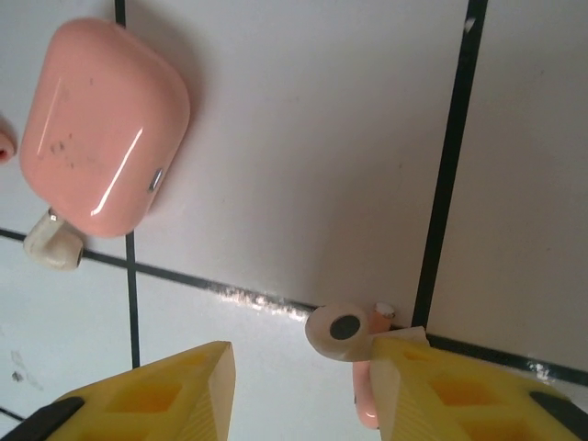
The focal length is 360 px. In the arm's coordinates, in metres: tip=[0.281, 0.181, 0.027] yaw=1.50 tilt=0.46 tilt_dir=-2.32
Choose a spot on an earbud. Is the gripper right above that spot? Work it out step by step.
Earbud: pixel (343, 326)
Going straight down, the gripper lands at: (310, 344)
Error right in the picture ≈ 0.008 m
Error up in the picture ≈ 0.005 m
Picture right, in the arm's axes = (cos(yaw), sin(yaw)) = (cos(1.50), sin(1.50)) = (0.071, 0.997)
Picture up, in the arm's axes = (-sin(yaw), cos(yaw)) = (-0.997, 0.071)
Move = error right * picture right + error up * picture up = 0.008 * (0.071, 0.997) + 0.005 * (-0.997, 0.071) = (-0.004, 0.008) m
New position = tip + move = (0.281, 0.181) + (-0.004, 0.008) = (0.277, 0.189) m
Distance to move = sqrt((-0.004)^2 + 0.008^2) = 0.009 m
Lined up (within 0.02 m)? 0.009 < 0.02, so yes
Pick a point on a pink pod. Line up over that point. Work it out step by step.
Pink pod: pixel (366, 397)
Going straight down, the gripper lands at: (310, 344)
Error right in the picture ≈ 0.013 m
Error up in the picture ≈ -0.019 m
Picture right, in the arm's axes = (cos(yaw), sin(yaw)) = (cos(1.50), sin(1.50)) = (0.071, 0.997)
Picture up, in the arm's axes = (-sin(yaw), cos(yaw)) = (-0.997, 0.071)
Move = error right * picture right + error up * picture up = 0.013 * (0.071, 0.997) + (-0.019) * (-0.997, 0.071) = (0.020, 0.012) m
New position = tip + move = (0.281, 0.181) + (0.020, 0.012) = (0.301, 0.193) m
Distance to move = sqrt(0.020^2 + 0.012^2) = 0.023 m
Lined up before the move (within 0.02 m)? 0.023 >= 0.02, so no
